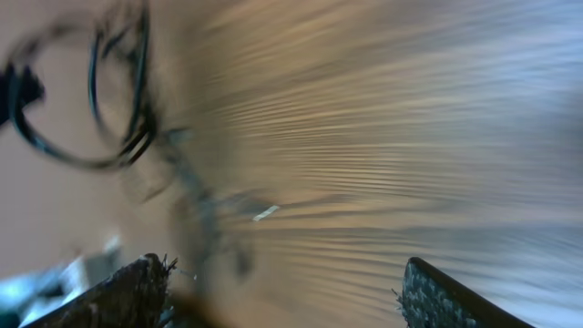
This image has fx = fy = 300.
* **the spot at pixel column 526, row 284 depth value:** 13.7 centimetres
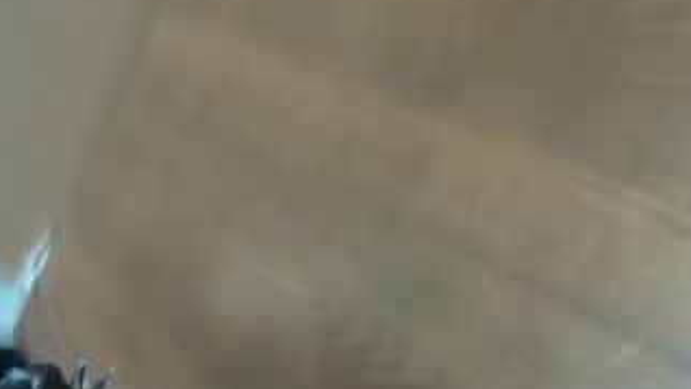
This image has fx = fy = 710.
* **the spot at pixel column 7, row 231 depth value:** 90.0 centimetres
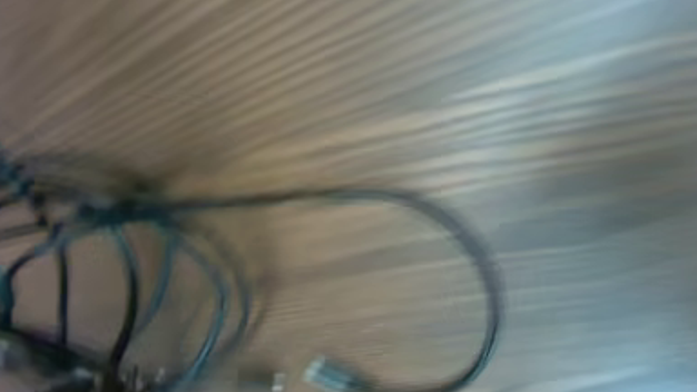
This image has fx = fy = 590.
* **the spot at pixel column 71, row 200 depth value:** 43.6 centimetres
